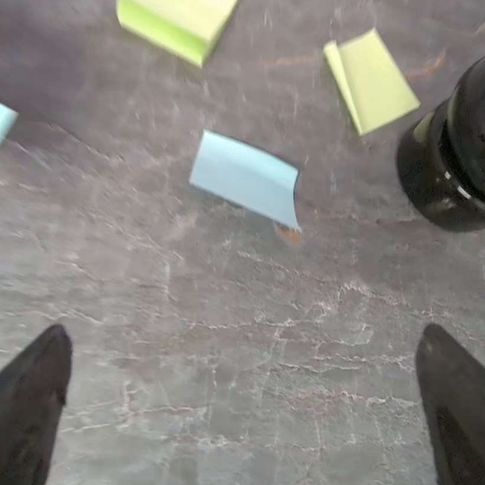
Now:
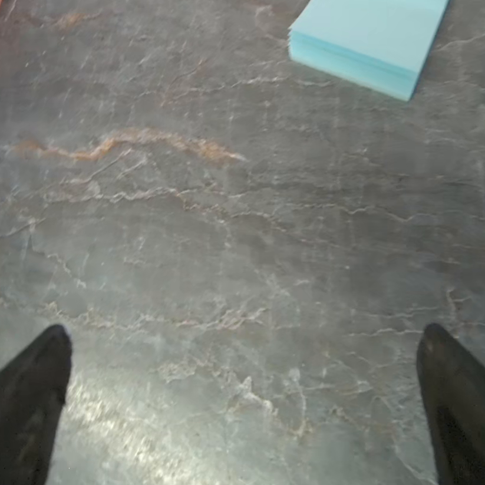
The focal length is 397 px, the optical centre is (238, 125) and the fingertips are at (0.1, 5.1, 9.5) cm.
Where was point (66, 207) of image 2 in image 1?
out of view
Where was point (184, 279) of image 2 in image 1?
out of view
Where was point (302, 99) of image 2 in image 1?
[23, 204]
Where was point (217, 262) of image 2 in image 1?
out of view
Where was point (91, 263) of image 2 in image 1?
out of view
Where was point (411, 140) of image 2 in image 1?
[116, 246]
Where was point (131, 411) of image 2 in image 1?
out of view
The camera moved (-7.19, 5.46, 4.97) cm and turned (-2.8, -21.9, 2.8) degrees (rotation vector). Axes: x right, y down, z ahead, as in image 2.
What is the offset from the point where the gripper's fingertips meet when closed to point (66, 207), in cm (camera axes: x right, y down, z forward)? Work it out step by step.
In image 1: out of view, so can't triangulate
Estimated depth ~ 26.2 cm
Right of the camera ~ -11.4 cm
Down from the camera ~ 5.0 cm
From the fingertips = (right, down, depth) - fingertips = (-11.4, 5.0, 26.2) - (0.1, 5.1, 9.5) = (-11.5, -0.1, 16.7) cm
Between the fingers? no
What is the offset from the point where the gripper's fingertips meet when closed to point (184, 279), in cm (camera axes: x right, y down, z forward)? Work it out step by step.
In image 1: out of view, so can't triangulate
Estimated depth ~ 22.9 cm
Right of the camera ~ -3.1 cm
Down from the camera ~ 8.3 cm
From the fingertips = (right, down, depth) - fingertips = (-3.1, 8.3, 22.9) - (0.1, 5.1, 9.5) = (-3.2, 3.2, 13.4) cm
Between the fingers? no
